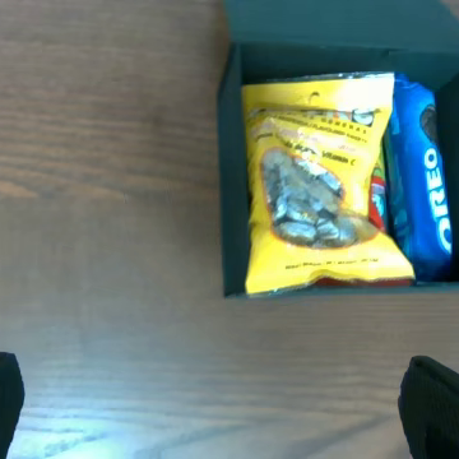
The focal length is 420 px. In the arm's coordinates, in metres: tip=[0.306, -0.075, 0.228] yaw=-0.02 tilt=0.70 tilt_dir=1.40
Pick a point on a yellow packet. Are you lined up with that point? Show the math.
Yellow packet: at (316, 121)
Spot straight below the gripper: (167, 342)
Gap right in the image ≈ 0.095 m
Gap up in the image ≈ 0.152 m
Image right, in the arm's axes = (cos(yaw), sin(yaw)) = (cos(-0.02), sin(-0.02)) = (1.000, -0.020)
Image up, in the arm's axes = (-sin(yaw), cos(yaw)) = (0.020, 1.000)
Move = gap right * image right + gap up * image up = 0.095 * (1.000, -0.020) + 0.152 * (0.020, 1.000) = (0.098, 0.150) m
Goal = tip + move = (0.306, -0.075) + (0.098, 0.150) = (0.404, 0.075) m
Distance to move = sqrt(0.098^2 + 0.150^2) = 0.179 m
Lined up (within 0.02 m)? 0.179 >= 0.02, so no
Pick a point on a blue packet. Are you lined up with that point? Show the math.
Blue packet: at (418, 205)
Spot straight below the gripper: (167, 342)
Gap right in the image ≈ 0.194 m
Gap up in the image ≈ 0.108 m
Image right, in the arm's axes = (cos(yaw), sin(yaw)) = (cos(-0.02), sin(-0.02)) = (1.000, -0.020)
Image up, in the arm's axes = (-sin(yaw), cos(yaw)) = (0.020, 1.000)
Move = gap right * image right + gap up * image up = 0.194 * (1.000, -0.020) + 0.108 * (0.020, 1.000) = (0.196, 0.104) m
Goal = tip + move = (0.306, -0.075) + (0.196, 0.104) = (0.502, 0.029) m
Distance to move = sqrt(0.196^2 + 0.104^2) = 0.222 m
Lined up (within 0.02 m)? 0.222 >= 0.02, so no
